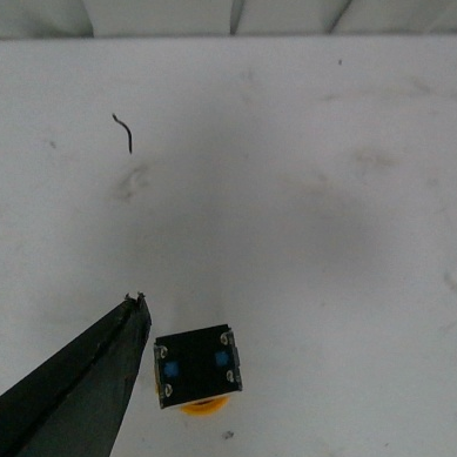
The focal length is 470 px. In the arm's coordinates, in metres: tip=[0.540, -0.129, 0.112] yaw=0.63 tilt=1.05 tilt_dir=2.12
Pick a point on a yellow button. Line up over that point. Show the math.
Yellow button: pixel (195, 367)
Spot straight below the gripper: (249, 407)
Error right in the picture ≈ -0.031 m
Error up in the picture ≈ 0.008 m
Picture right, in the arm's axes = (cos(yaw), sin(yaw)) = (cos(0.63), sin(0.63)) = (0.808, 0.589)
Picture up, in the arm's axes = (-sin(yaw), cos(yaw)) = (-0.589, 0.808)
Move = error right × picture right + error up × picture up = -0.031 × (0.808, 0.589) + 0.008 × (-0.589, 0.808) = (-0.030, -0.012) m
Target = tip + move = (0.540, -0.129) + (-0.030, -0.012) = (0.510, -0.141) m
Distance to move = √((-0.030)² + (-0.012)²) = 0.032 m
Lined up already (within 0.02 m)? 0.032 ≥ 0.02, so no
